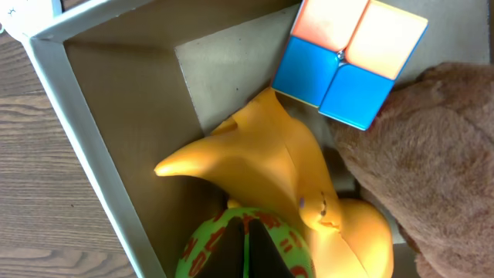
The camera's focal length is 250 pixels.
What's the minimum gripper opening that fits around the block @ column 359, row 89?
I'd say 2.3 centimetres.

